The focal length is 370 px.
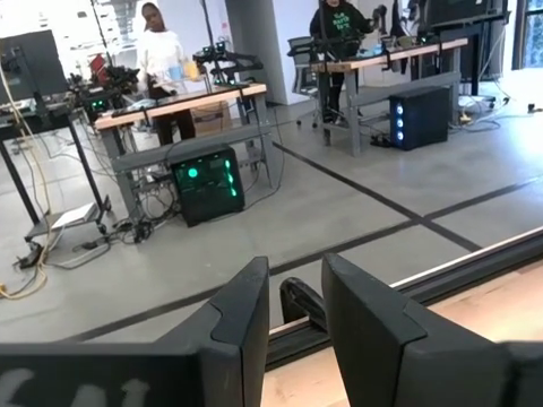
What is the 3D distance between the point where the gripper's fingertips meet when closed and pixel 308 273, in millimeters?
1838

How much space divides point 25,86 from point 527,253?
285.8 centimetres

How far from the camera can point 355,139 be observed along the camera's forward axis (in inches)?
135.81

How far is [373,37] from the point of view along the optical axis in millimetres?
3660

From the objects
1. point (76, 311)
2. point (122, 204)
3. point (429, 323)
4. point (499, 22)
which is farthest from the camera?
point (499, 22)

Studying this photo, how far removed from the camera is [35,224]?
2888 millimetres

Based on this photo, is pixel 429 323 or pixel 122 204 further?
pixel 122 204

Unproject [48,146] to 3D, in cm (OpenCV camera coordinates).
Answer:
(-256.9, -65.5, 410.1)

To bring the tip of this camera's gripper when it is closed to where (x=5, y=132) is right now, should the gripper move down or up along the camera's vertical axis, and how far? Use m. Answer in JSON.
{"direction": "up", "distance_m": 0.504}

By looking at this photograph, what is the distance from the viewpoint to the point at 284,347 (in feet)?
1.02

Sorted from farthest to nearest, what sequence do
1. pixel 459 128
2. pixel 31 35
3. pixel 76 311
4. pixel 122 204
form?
pixel 459 128, pixel 122 204, pixel 31 35, pixel 76 311

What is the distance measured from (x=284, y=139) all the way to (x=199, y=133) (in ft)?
5.62

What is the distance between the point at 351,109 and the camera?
338.2 cm

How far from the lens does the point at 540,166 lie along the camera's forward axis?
2633mm

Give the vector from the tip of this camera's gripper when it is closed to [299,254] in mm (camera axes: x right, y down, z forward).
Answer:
(147, 271, 1965)

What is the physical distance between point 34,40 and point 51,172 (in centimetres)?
213.9

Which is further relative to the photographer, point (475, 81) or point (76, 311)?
point (475, 81)

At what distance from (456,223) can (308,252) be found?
862 mm

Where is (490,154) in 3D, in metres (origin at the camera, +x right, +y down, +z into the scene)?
(1.754, -0.394, 2.988)

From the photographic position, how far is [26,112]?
2.36 metres

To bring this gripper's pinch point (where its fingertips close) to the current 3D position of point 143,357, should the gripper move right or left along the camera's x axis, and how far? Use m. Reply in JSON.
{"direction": "left", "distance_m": 0.019}

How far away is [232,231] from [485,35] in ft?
12.53

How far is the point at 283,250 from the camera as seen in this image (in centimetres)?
215.6

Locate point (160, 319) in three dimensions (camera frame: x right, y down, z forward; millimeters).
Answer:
(-544, 565, 1756)

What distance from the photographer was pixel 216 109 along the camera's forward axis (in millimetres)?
3103

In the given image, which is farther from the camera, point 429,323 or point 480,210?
point 480,210

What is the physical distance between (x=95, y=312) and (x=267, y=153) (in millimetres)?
1776
